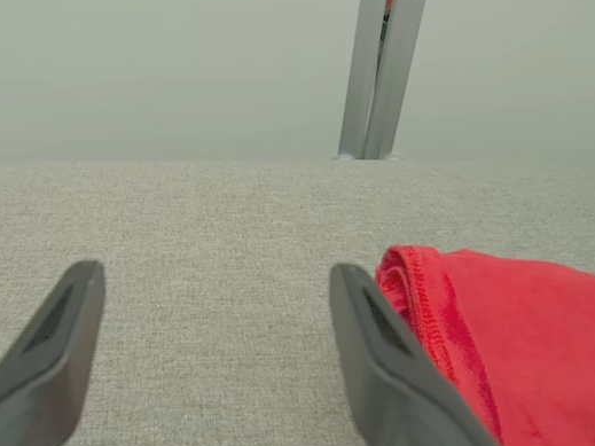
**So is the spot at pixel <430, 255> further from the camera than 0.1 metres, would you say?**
yes

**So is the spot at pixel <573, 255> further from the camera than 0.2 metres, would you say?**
yes

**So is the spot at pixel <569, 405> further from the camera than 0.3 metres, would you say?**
no

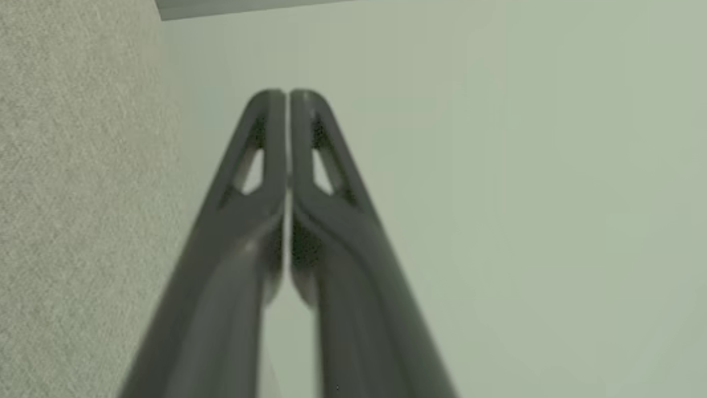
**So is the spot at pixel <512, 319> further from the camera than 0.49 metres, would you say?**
yes

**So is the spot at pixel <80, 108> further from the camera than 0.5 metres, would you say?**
no

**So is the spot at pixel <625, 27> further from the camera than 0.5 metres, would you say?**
yes

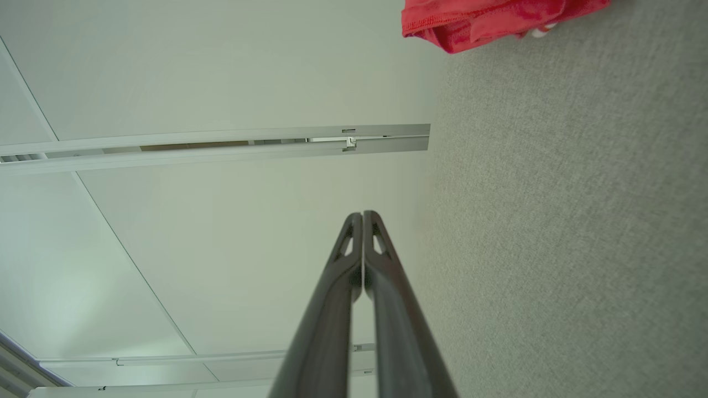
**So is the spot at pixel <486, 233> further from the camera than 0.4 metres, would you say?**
no

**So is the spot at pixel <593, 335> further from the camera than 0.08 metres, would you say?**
yes

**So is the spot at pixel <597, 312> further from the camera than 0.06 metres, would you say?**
yes

